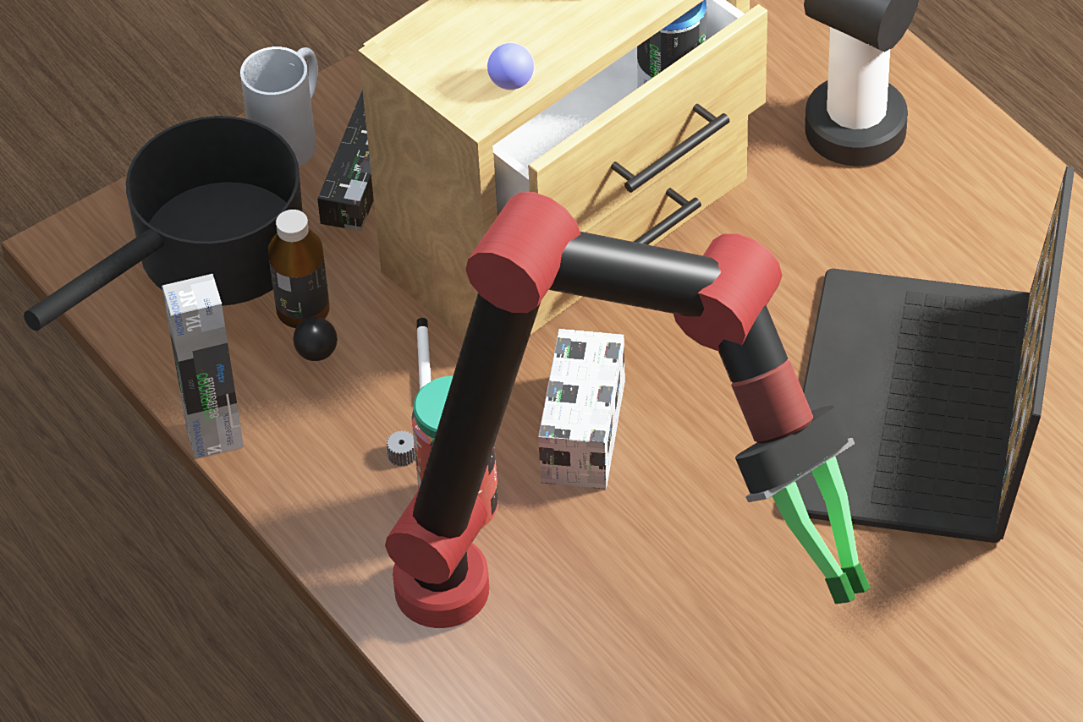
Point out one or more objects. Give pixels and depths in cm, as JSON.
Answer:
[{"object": "ball", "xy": [315, 339], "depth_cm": 345.7}, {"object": "laptop", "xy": [934, 392], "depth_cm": 342.1}]

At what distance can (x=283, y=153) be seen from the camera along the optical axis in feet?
11.68

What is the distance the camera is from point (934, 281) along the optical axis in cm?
351.1

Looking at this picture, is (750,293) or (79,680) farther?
(79,680)

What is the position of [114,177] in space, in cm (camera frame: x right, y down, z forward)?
(-58.6, -25.3, 495.0)

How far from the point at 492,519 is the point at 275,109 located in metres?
0.51

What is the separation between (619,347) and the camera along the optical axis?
3.39 meters

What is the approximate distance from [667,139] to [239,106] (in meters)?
1.75

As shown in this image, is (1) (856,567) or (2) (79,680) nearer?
(1) (856,567)

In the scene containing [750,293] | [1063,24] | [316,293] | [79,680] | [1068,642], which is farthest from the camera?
[1063,24]

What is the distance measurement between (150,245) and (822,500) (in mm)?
693

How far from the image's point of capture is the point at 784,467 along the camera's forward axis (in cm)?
294.5

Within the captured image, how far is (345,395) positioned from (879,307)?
0.52 m

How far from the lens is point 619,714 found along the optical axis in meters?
3.21

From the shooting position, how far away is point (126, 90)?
505.7cm

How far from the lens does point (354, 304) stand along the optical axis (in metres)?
3.53

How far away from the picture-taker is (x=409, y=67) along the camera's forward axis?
3.31 m

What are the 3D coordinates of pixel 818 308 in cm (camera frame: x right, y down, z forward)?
(26.9, -5.1, 349.7)
